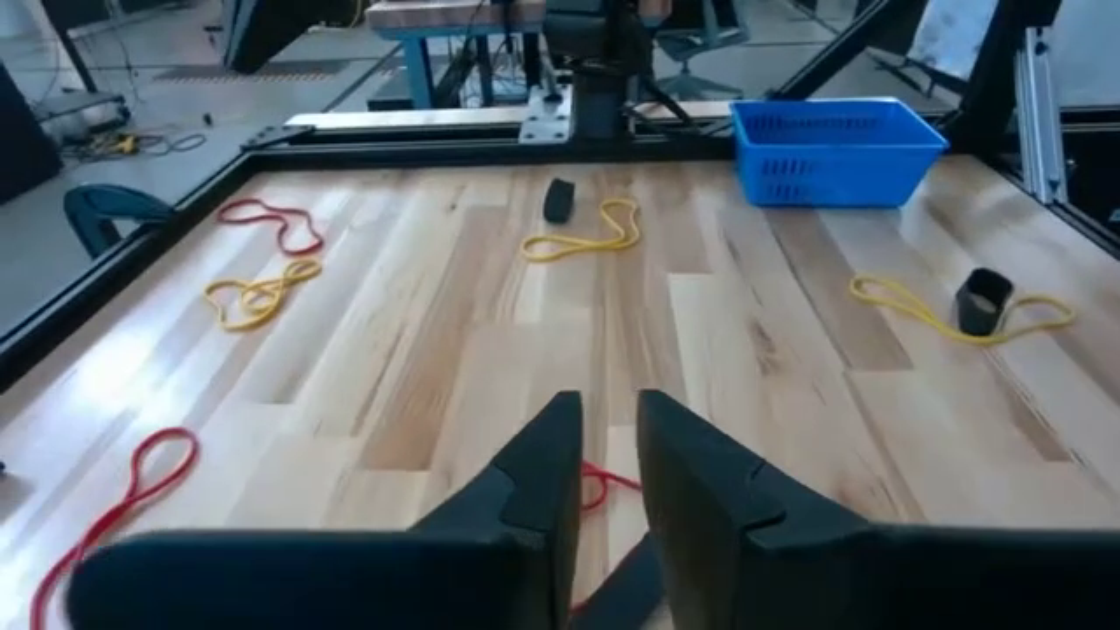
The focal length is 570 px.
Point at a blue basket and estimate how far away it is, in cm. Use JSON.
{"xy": [842, 151], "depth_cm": 43.3}
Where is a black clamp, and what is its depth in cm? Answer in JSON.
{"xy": [986, 291], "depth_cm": 35.4}
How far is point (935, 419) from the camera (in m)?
0.289
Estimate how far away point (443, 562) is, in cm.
3.5
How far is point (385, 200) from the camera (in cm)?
52.4
